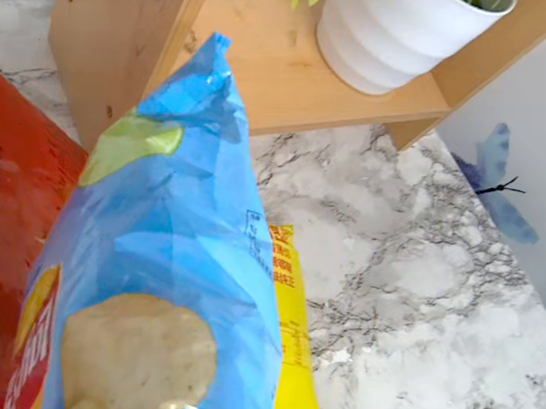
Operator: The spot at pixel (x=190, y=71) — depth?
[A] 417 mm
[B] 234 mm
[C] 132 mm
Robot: C
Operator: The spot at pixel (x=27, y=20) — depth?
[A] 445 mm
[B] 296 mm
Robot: A
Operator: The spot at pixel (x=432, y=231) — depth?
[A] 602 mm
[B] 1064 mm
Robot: A
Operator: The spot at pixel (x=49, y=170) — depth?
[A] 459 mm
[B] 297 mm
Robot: B
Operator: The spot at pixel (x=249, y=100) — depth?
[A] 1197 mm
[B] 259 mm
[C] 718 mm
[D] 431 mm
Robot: D
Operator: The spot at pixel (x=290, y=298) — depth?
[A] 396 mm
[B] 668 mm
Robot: A
